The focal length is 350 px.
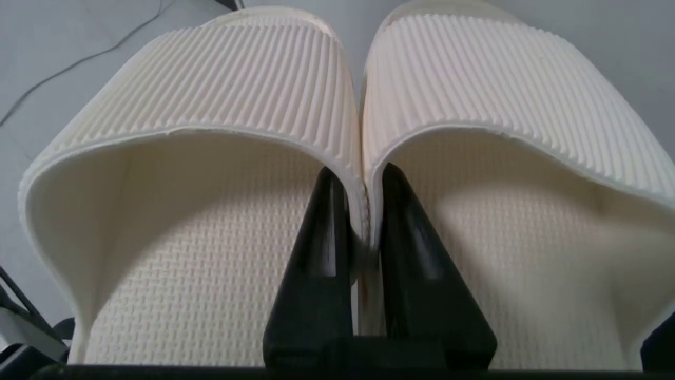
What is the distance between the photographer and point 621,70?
0.697ft

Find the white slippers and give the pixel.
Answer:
[211, 157]
